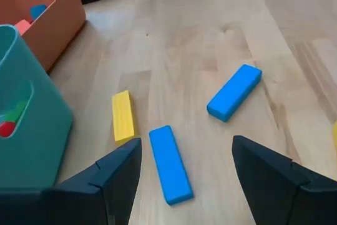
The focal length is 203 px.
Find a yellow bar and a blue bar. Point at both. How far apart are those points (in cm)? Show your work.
Yellow bar: at (123, 115), depth ≈ 24.0 cm
Blue bar: at (169, 164), depth ≈ 19.1 cm
Gap in the image plane ≈ 7.1 cm
Depth gap = 24.0 - 19.1 = 4.9 cm
Distance = √(gap in the image plane² + depth gap²) = √(7.1² + 4.9²) = 8.6 cm
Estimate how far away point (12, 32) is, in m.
0.205
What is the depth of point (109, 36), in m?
0.379
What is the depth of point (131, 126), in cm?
22.8
